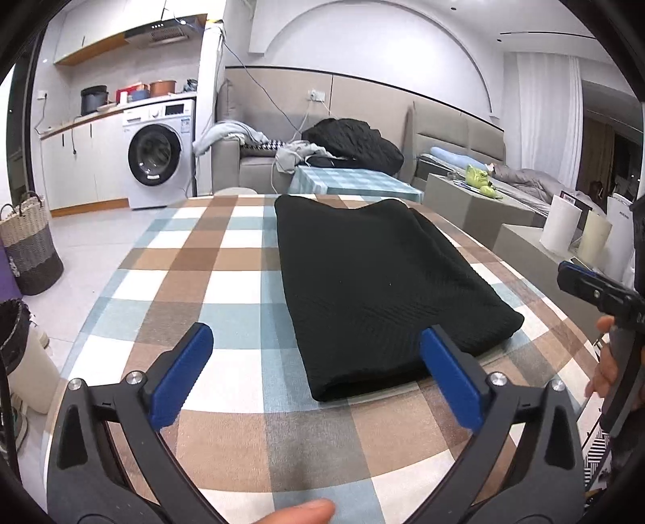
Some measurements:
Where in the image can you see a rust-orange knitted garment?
No rust-orange knitted garment in this image.
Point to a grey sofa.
(258, 161)
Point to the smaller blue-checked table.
(355, 181)
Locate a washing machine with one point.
(159, 155)
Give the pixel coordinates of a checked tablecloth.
(210, 258)
